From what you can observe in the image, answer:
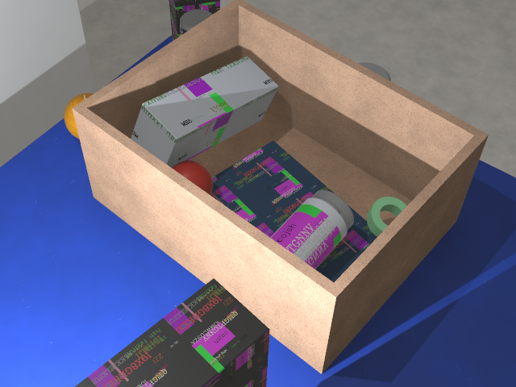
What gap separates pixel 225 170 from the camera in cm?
102.6

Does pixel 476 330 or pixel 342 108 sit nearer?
pixel 476 330

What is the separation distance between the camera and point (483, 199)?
3.403ft

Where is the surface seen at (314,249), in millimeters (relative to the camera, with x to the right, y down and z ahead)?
(66, 66, 871)

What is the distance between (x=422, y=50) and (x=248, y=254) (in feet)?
5.175

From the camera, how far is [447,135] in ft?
2.980

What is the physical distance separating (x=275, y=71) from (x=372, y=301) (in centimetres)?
37.5

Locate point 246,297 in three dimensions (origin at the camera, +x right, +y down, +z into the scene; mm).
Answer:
(-14, 124, 880)

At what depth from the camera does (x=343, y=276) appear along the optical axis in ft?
2.458

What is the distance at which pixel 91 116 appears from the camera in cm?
88.7

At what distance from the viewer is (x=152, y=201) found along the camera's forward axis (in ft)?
2.944

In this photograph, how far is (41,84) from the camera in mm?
1520

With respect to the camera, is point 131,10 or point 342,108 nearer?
point 342,108

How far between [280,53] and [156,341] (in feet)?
1.964

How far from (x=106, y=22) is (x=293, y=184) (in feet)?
4.784

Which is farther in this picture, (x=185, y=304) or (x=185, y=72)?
(x=185, y=72)

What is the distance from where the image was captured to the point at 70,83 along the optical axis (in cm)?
159.4
